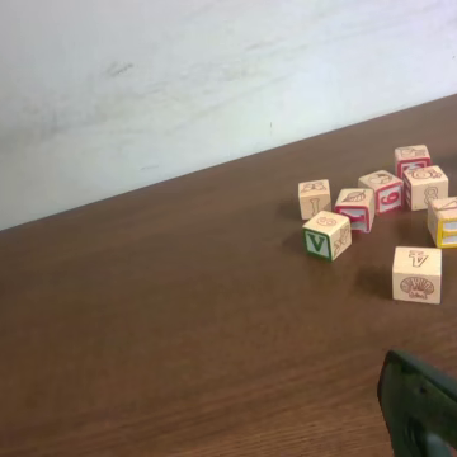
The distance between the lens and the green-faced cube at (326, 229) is 0.359 meters.
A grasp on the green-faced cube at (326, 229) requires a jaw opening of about 0.041 meters.
